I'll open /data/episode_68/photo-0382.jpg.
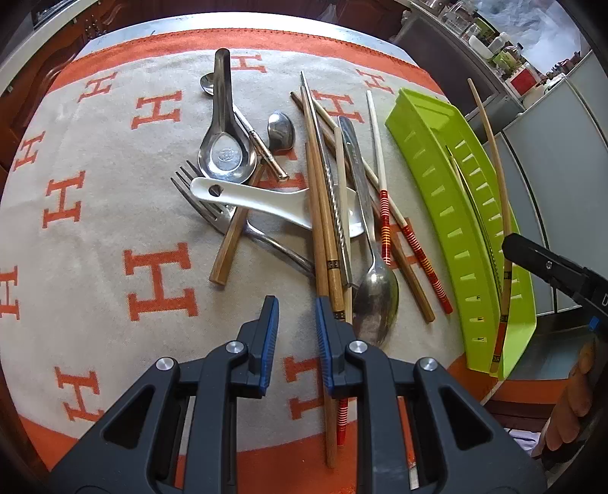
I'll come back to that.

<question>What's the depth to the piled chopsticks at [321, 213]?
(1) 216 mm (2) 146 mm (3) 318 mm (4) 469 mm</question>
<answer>2</answer>
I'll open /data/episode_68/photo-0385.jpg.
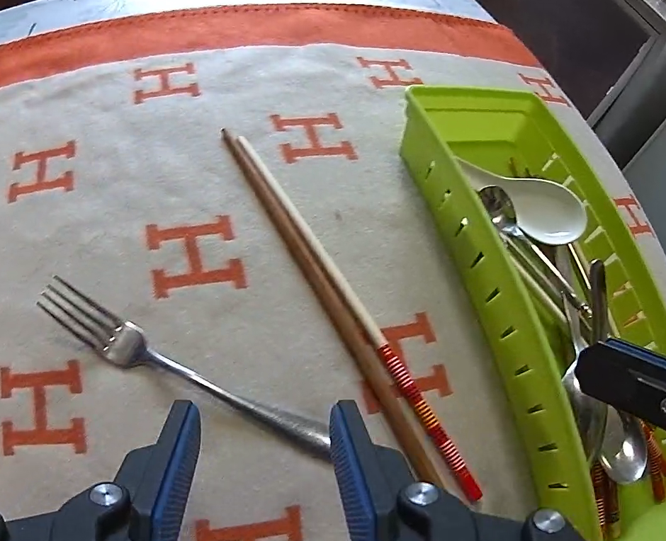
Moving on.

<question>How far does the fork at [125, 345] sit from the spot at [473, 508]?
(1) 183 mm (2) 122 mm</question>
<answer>1</answer>
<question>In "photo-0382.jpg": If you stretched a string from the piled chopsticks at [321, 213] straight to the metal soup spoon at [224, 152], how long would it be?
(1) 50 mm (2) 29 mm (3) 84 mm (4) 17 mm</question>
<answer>3</answer>
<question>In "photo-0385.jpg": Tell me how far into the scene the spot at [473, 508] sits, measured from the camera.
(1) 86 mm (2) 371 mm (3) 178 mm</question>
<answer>3</answer>
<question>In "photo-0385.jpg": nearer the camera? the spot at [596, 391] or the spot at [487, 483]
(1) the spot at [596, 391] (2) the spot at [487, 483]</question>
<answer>1</answer>
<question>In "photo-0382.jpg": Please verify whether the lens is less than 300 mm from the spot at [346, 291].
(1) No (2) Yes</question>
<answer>2</answer>
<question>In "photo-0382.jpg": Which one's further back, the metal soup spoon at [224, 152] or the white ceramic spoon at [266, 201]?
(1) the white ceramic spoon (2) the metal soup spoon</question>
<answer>2</answer>
